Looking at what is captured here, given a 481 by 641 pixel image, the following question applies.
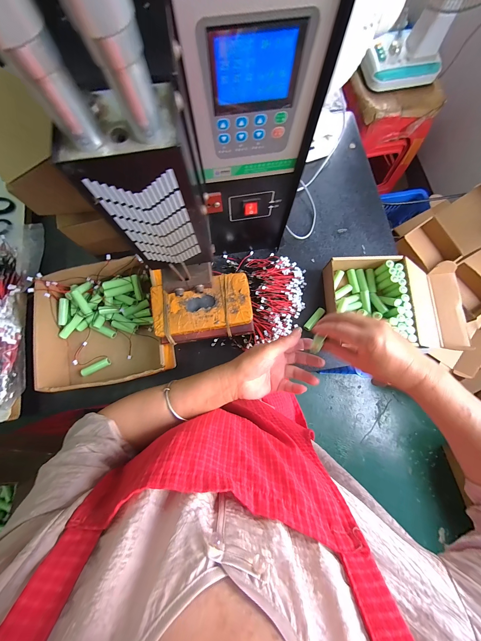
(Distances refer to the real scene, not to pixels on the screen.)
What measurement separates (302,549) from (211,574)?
0.250ft

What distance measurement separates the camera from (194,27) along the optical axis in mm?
158

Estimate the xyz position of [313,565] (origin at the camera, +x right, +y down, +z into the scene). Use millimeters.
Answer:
(54, 181, 172)

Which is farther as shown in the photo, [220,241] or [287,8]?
[220,241]

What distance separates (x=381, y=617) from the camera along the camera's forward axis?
15.1 cm

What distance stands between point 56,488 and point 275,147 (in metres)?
0.41

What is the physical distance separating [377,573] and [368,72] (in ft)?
4.22

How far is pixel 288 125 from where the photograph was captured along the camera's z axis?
0.773ft

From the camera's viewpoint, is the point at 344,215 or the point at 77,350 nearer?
the point at 77,350

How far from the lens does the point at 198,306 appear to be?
35.6cm

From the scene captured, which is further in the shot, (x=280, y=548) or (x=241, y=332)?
(x=241, y=332)

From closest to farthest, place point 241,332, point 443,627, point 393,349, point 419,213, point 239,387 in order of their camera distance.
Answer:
point 443,627 < point 393,349 < point 239,387 < point 241,332 < point 419,213

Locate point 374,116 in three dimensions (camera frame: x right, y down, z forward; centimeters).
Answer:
(48.0, -73.3, 83.6)

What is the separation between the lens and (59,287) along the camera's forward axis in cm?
43.6

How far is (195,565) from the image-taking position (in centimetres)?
15.4

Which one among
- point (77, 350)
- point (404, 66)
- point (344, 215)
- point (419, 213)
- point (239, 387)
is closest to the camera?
point (239, 387)

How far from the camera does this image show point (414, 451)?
1.09 metres

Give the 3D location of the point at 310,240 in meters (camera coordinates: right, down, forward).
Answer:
(0.146, -0.167, 0.487)

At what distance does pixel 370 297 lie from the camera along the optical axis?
0.45 m

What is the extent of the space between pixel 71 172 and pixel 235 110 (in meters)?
0.17

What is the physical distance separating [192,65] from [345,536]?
1.291 ft

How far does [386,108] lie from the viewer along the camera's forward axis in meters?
0.82

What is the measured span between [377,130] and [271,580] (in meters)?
1.24
